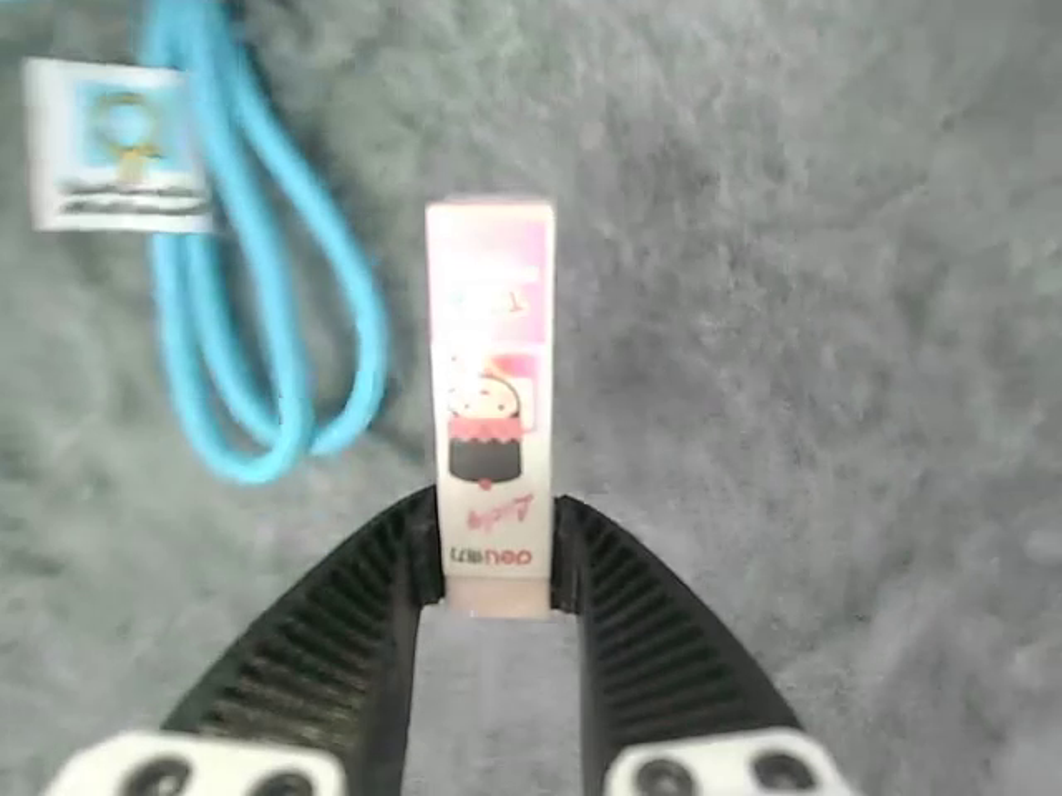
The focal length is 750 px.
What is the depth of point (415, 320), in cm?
16.0
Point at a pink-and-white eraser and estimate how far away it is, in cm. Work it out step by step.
Location: (493, 382)
Edges: (490, 196), (490, 616)
Size in the image = 616 - 196 = 420 px
Actual size ≈ 6.8 cm
Depth = focal length * actual size / size in the image = 750 * 6.8 / 420 = 12.1 cm
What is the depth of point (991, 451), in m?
0.172
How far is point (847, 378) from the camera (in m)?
0.166
